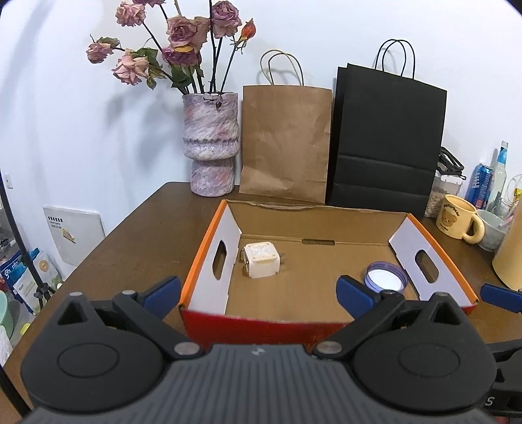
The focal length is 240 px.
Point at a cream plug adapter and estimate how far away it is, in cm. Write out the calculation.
Position in the image: (262, 260)
Edge pixels: (258, 242), (264, 277)
Size in the image = √((264 − 258)² + (277 − 242)²) = 36 px
Real size ≈ 5.1 cm
Depth = focal length × real size ÷ size in the image = 240 × 5.1 ÷ 36 = 34.0 cm
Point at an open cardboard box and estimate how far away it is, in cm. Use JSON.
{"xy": [209, 258], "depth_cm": 27.7}
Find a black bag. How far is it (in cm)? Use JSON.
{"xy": [387, 143], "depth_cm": 45.9}
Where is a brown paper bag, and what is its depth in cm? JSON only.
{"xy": [285, 143], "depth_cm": 53.5}
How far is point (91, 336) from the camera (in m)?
0.054
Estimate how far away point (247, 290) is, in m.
0.313
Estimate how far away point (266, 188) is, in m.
0.579
